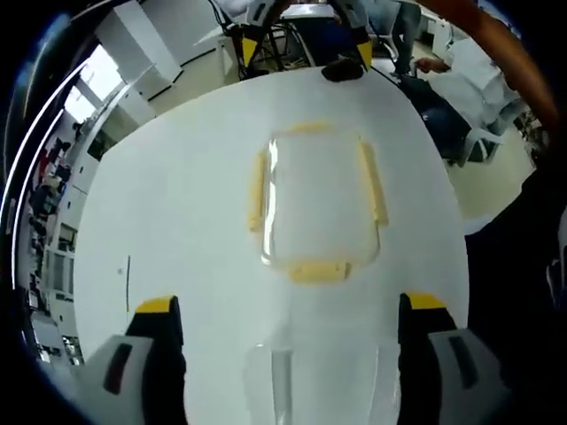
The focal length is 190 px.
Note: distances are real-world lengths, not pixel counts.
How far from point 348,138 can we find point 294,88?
0.597 feet

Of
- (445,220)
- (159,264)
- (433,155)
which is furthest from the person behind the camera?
(159,264)

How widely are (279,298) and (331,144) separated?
0.218 m

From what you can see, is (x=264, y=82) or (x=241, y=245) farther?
(x=264, y=82)

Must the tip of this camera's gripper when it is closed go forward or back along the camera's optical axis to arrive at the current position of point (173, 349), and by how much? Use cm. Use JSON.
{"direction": "back", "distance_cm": 7.1}

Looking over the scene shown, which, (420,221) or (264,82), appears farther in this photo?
(264,82)

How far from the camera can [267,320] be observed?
191mm

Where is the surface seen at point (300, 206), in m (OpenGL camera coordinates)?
(0.016, 0.006, -0.230)

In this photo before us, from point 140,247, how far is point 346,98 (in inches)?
19.02

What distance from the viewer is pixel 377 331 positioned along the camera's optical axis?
160 mm

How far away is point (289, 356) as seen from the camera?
17.0 centimetres

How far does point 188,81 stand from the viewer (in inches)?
92.73

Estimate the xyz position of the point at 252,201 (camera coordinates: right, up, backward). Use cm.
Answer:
(-4.6, 1.4, -24.4)

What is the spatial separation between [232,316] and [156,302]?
147 millimetres

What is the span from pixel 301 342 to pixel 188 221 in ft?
0.769

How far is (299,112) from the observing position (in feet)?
0.969

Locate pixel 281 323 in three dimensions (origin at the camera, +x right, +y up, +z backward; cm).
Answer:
(-0.8, -12.8, -18.7)

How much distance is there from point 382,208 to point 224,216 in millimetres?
208

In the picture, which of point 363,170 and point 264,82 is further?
point 264,82

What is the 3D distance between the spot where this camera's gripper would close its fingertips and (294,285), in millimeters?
83

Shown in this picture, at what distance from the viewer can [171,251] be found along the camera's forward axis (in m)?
0.252

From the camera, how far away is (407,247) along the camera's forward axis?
0.607 feet

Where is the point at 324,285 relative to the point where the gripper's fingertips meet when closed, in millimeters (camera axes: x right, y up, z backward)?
(43, -31, -69)

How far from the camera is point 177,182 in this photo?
0.301m

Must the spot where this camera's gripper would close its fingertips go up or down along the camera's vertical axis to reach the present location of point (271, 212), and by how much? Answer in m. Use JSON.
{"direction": "up", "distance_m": 0.050}

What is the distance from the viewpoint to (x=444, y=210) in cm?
18.6

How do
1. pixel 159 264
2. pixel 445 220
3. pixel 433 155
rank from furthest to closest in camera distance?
pixel 159 264, pixel 433 155, pixel 445 220
